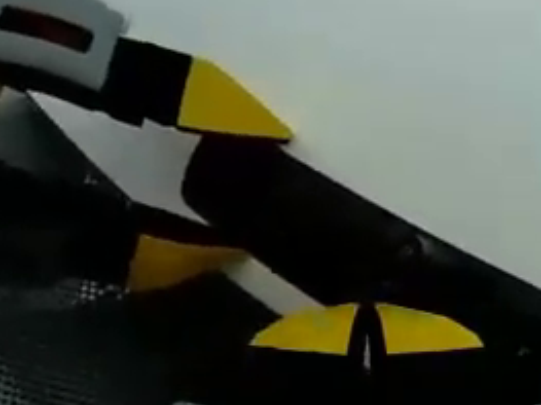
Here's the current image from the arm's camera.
Q1. Work out how far pixel (x=165, y=140) is from the camera's viewpoint. A rough figure will do. Spell it out.
A1. seven inches

Q2. Depth of pixel (x=398, y=186) from the viewer? A rough figure will do. Spell it out.
A2. five inches

Q3. For my depth test, please say which of pixel (x=75, y=120) and pixel (x=478, y=142) is the farther object.
A3. pixel (x=75, y=120)

Q4. Depth reading at pixel (x=225, y=29)? A rough figure will do. Spell it out.
A4. seven inches

